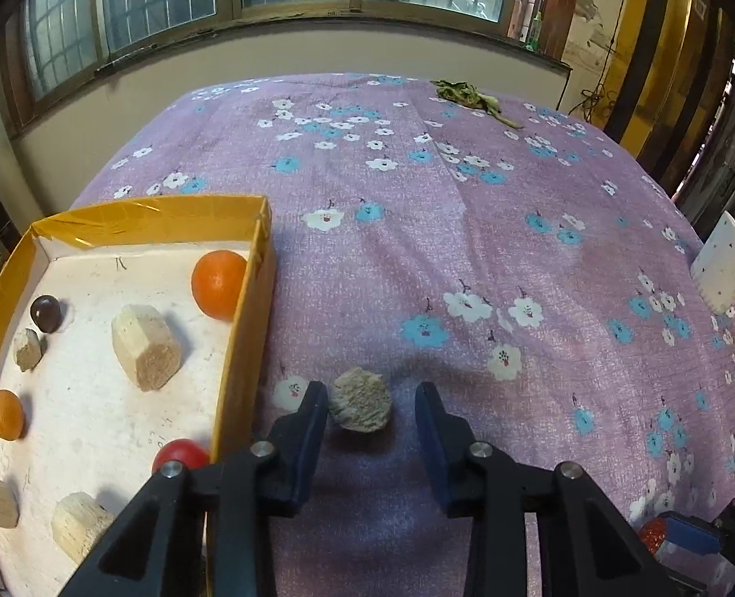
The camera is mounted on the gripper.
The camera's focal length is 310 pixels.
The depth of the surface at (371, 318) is 6.2 inches.
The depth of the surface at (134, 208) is 5.8 inches.
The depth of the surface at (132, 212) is 5.9 inches.
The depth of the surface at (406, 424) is 5.0 inches.
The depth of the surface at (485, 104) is 15.2 inches.
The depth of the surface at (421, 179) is 9.4 inches.
